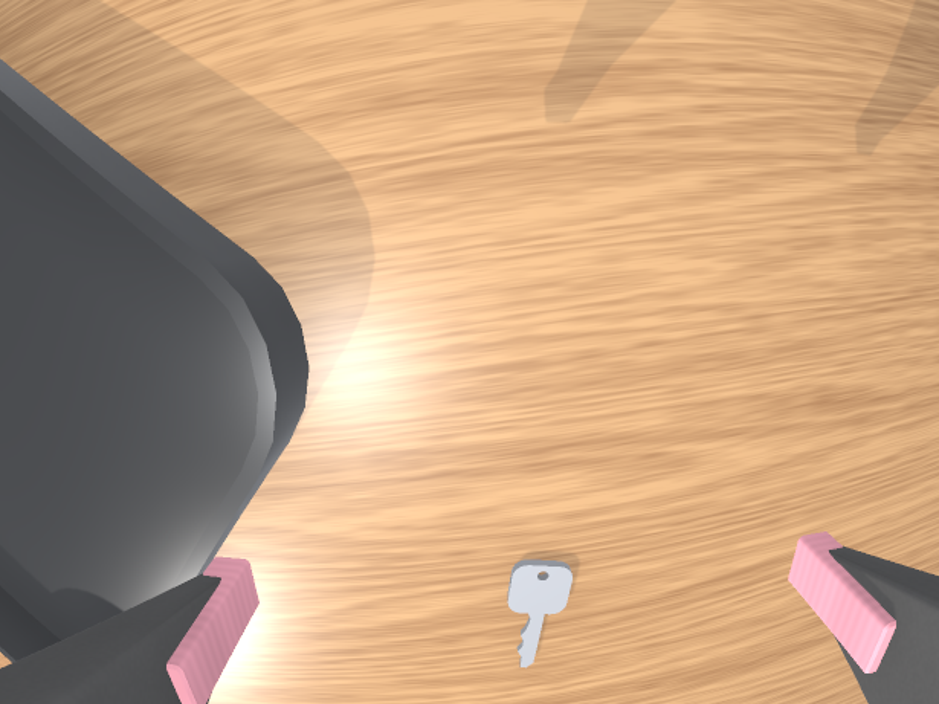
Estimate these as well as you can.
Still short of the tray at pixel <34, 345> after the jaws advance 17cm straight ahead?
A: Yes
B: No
B
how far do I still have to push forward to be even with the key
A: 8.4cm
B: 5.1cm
A
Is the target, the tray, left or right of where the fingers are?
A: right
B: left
B
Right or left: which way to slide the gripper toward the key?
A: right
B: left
A
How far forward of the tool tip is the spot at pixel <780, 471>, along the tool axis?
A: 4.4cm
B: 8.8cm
B
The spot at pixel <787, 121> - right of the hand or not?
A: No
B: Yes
B
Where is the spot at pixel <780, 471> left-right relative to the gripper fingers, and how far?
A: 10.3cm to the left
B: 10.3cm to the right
B
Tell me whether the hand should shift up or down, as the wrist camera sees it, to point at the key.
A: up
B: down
B
